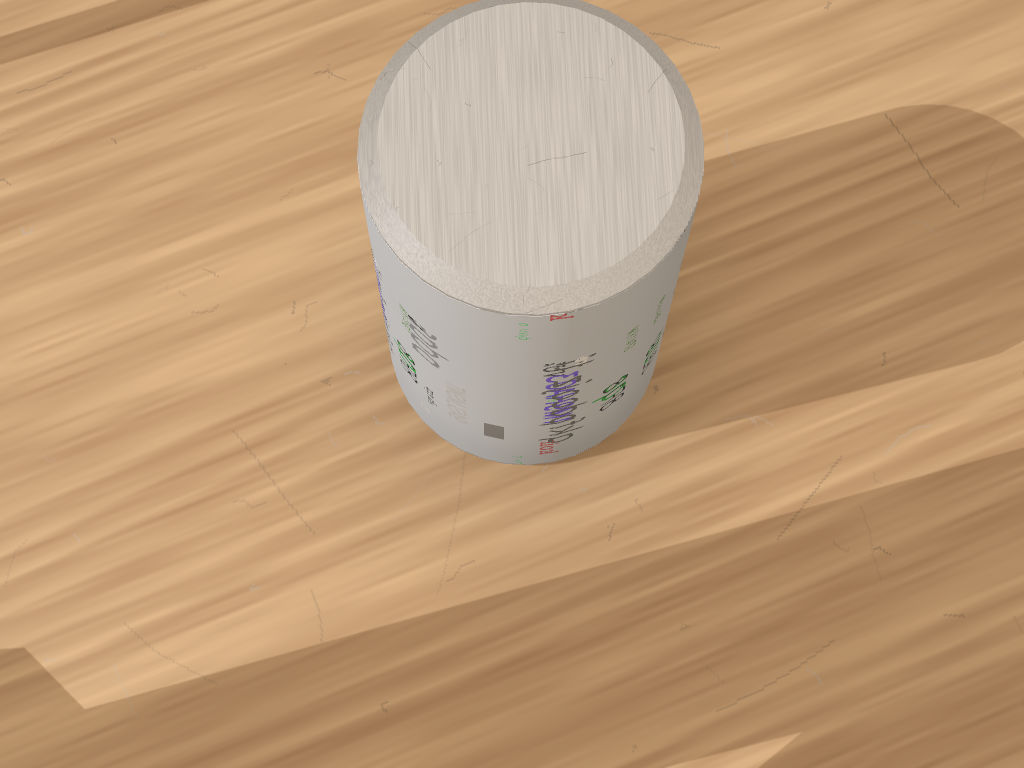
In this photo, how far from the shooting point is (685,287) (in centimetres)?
48.7

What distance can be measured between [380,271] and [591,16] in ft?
0.220

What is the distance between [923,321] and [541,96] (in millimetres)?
156

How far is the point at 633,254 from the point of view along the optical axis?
0.359m

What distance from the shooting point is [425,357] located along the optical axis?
0.413 meters

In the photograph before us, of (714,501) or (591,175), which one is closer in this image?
(591,175)

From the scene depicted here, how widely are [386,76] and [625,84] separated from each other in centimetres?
4.6

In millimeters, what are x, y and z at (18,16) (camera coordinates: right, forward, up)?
(-129, 507, 96)

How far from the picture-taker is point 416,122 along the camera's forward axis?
0.366 meters

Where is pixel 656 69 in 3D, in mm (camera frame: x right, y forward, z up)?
(27, 370, 60)

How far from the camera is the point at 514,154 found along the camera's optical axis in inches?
14.35

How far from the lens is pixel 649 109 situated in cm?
36.7

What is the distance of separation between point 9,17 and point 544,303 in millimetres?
217

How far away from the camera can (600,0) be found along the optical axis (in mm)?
509

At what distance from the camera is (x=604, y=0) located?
0.509 metres

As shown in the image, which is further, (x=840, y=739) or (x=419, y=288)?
(x=840, y=739)

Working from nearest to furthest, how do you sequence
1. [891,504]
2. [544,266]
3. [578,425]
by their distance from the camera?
[544,266] → [578,425] → [891,504]
